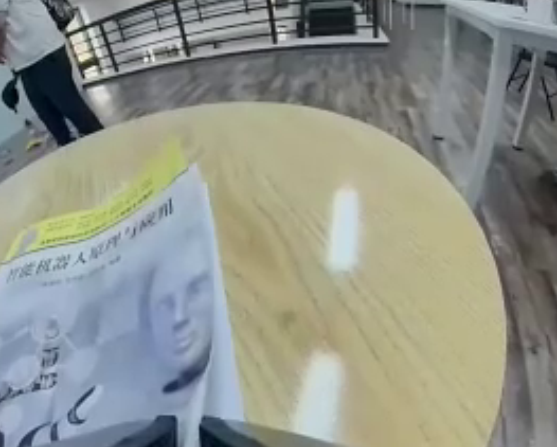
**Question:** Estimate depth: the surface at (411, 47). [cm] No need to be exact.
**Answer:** That's 362 centimeters.

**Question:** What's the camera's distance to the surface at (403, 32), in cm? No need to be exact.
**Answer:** It's 431 centimeters away.

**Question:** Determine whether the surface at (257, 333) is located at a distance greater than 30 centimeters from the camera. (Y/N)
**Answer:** N

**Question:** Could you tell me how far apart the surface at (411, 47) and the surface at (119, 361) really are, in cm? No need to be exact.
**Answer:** I get 440 centimeters.

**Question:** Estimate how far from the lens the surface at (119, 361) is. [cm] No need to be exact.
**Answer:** It's roughly 14 centimeters from the lens.

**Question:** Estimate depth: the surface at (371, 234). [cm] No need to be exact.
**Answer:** 22 centimeters or so.

